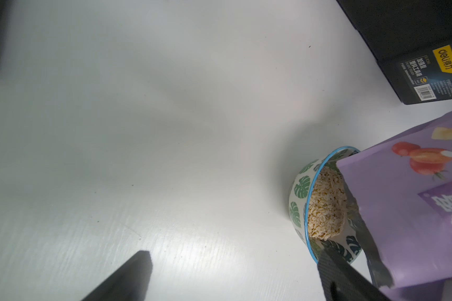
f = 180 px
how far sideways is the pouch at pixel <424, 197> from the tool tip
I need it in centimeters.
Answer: 13.5 centimeters to the right.
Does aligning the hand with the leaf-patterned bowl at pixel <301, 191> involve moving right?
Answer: Yes.
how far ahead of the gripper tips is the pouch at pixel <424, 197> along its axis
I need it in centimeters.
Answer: Approx. 3.6 centimeters.
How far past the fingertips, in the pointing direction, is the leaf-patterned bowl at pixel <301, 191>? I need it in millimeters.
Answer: Approx. 74 millimeters.
